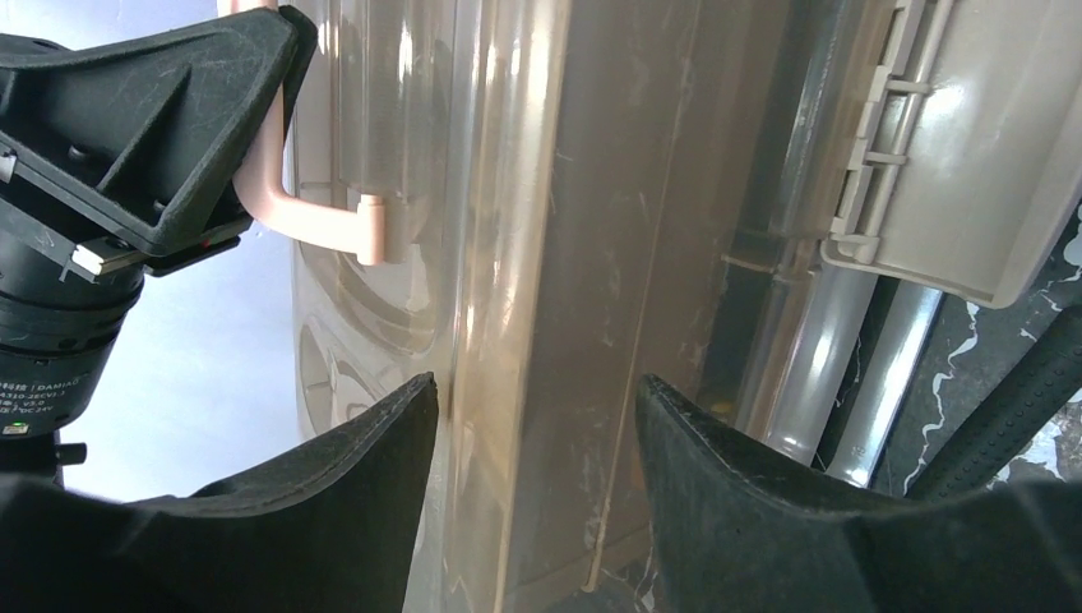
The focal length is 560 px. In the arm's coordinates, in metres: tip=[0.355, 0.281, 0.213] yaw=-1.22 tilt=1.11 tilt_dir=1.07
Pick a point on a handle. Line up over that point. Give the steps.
Handle: pixel (1039, 386)
Going straight down, the gripper lands at: (534, 382)
Gap right in the picture ~ 0.071 m
Gap up in the picture ~ -0.019 m
Picture right, in the arm's axes = (cos(yaw), sin(yaw)) = (cos(-1.22), sin(-1.22)) = (0.344, -0.939)
Picture up, in the arm's axes = (-sin(yaw), cos(yaw)) = (0.939, 0.344)
Move = gap right * picture right + gap up * picture up = 0.071 * (0.344, -0.939) + (-0.019) * (0.939, 0.344) = (0.007, -0.073) m
New position = tip + move = (0.355, 0.281) + (0.007, -0.073) = (0.362, 0.208) m
Length of the move = sqrt(0.007**2 + (-0.073)**2) = 0.073 m
Lined up before the move (within 0.02 m)? 0.073 >= 0.02, so no
